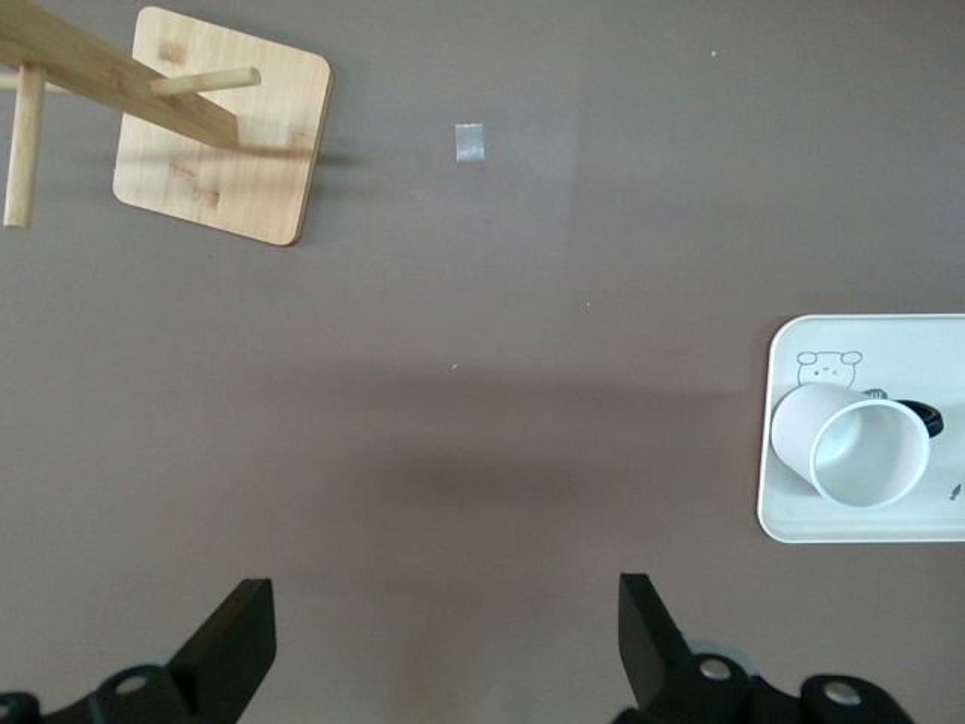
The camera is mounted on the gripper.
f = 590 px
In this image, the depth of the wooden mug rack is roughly 46 cm.
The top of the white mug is 8 cm above the table.
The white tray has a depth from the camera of 53 cm.
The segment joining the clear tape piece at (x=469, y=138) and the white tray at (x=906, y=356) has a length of 44 cm.
